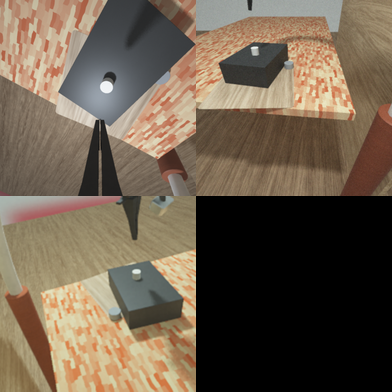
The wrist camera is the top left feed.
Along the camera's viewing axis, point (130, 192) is 197.4 cm out.
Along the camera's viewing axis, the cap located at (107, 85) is 21.8 cm out.
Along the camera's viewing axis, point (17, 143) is 192.7 cm out.
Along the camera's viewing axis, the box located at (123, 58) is 21.2 cm out.
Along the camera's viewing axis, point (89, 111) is 28.4 cm out.
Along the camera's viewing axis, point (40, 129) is 165.0 cm out.
